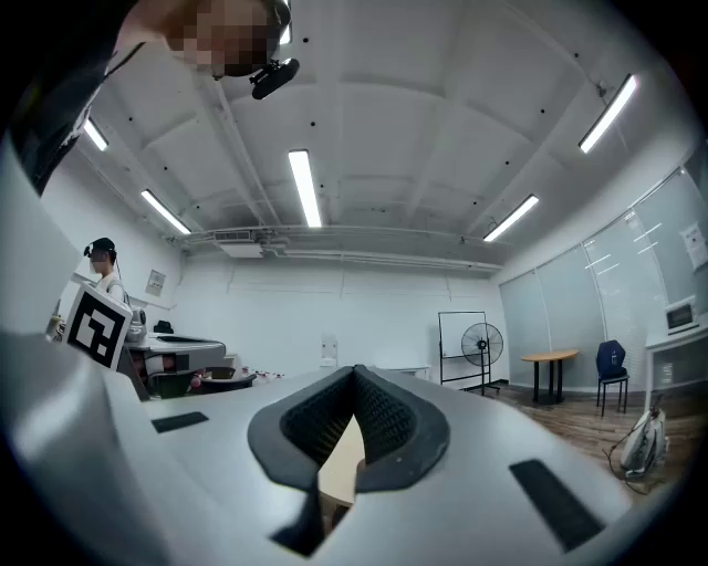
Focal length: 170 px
For this image, determine the depth of point (306,245). A rough figure will do.
The camera is 12 feet from point (306,245).
what depth is the standing fan at
A rough figure will do.
Close to 8 feet.
Find the depth of point (364,269). A rough figure will do.
I'd say 12 feet.
